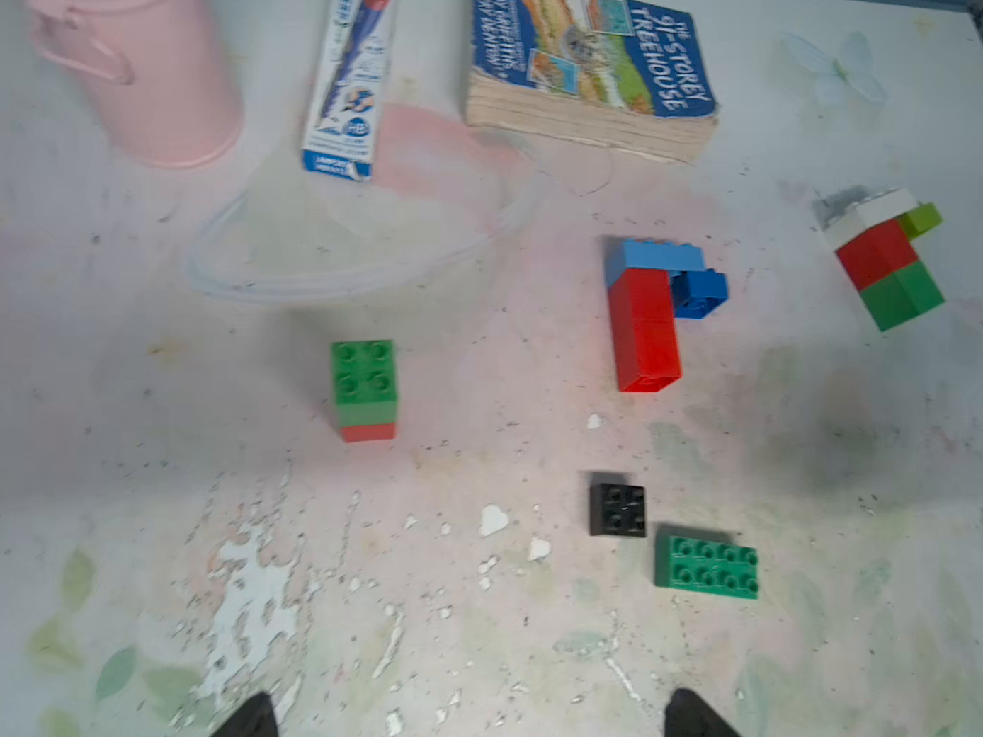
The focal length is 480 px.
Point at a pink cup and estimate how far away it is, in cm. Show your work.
Pixel: (124, 27)
Edge pixels: (77, 79), (216, 32)
Apparent span = sqrt((216 - 77)**2 + (79 - 32)**2) = 147 px
Actual span ~ 8.2 cm
Depth = focal length * actual span / apparent span = 480 * 8.2 / 147 = 26.8 cm
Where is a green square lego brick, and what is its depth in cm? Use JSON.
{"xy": [904, 296], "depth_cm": 38.2}
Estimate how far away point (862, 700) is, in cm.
33.2
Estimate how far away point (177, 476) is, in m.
0.286
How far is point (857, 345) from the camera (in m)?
0.402
